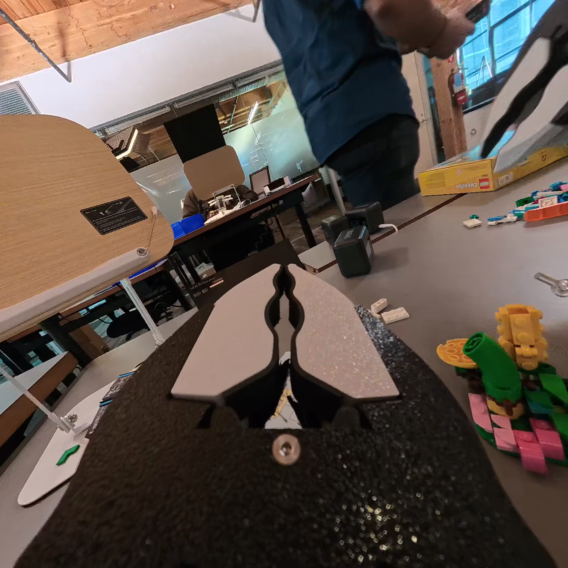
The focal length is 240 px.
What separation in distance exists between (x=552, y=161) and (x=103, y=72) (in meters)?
4.244

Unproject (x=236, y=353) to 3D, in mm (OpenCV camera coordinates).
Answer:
(-15, 22, 75)

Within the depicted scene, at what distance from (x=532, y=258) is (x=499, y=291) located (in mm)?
68

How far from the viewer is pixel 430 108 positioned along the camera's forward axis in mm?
4275

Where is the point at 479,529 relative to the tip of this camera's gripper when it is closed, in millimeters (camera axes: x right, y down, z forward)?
(32, 50, -104)

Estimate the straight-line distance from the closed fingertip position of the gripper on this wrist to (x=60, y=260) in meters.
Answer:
0.291

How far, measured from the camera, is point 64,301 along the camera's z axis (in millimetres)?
259

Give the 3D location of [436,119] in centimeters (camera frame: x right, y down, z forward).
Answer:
(277.1, -298.6, 433.0)

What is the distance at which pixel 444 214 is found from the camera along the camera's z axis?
1.519 feet

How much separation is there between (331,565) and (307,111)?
918 mm

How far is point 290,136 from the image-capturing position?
3.733m

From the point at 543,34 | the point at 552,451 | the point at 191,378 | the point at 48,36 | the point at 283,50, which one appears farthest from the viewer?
the point at 48,36

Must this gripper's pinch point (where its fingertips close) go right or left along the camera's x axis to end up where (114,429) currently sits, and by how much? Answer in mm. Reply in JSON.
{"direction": "left", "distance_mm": 40}

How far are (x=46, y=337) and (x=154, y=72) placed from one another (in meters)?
3.321

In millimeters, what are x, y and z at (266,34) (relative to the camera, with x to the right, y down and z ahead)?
(-244, -3404, 3251)

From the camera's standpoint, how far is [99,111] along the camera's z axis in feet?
9.621

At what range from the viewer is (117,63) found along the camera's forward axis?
9.385ft

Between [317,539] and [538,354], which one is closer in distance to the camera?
[317,539]

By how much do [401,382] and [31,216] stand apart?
0.396 meters

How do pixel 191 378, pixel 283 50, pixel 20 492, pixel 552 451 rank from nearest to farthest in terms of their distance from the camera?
1. pixel 191 378
2. pixel 552 451
3. pixel 20 492
4. pixel 283 50

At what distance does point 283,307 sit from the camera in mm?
387

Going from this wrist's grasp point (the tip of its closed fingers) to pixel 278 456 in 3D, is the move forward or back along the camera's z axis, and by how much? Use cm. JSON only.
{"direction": "back", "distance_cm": 9.4}

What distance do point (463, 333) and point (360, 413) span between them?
7.77 inches

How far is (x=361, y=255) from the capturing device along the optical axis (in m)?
0.357

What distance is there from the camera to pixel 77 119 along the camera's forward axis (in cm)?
288.8

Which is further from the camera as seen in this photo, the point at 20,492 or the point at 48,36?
the point at 48,36

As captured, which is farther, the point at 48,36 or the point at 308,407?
the point at 48,36
